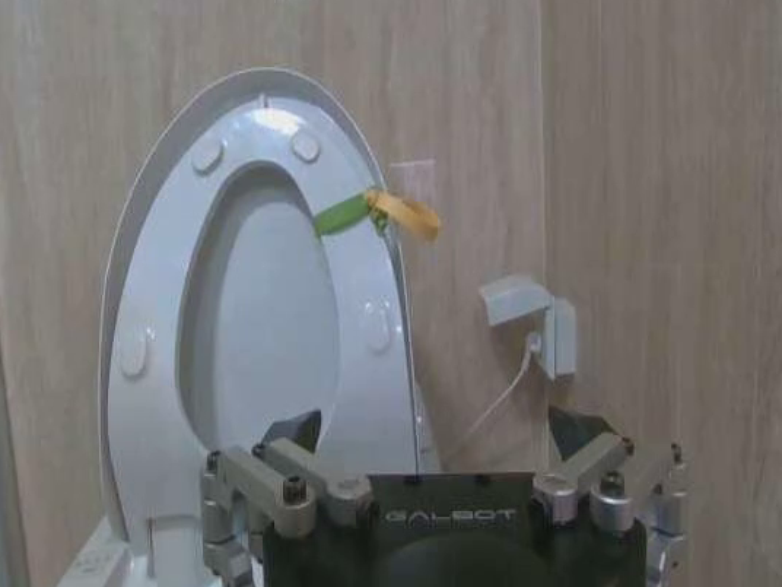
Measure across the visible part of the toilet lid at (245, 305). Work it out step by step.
Actual size ≈ 36.8 cm
Opposite edges: (102, 316), (405, 293)
Apparent size = √((405 − 102)² + (316 − 293)²) = 304 px
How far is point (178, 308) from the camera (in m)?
0.577
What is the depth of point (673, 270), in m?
0.530
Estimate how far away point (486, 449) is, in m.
0.965
